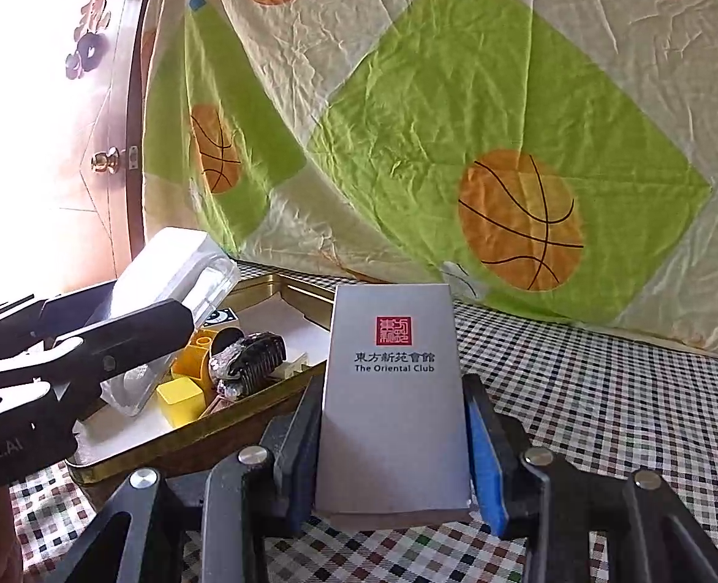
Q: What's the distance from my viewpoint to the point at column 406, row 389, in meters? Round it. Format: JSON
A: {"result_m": 0.10}
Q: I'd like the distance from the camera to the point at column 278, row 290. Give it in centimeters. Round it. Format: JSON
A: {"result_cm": 44}
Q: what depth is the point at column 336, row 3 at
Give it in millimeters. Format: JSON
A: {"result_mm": 414}
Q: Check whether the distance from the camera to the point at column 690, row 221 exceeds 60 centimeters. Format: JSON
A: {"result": false}
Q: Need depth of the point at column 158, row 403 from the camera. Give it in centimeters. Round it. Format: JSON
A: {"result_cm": 25}
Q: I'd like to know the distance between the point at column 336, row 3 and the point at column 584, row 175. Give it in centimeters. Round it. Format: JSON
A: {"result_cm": 40}
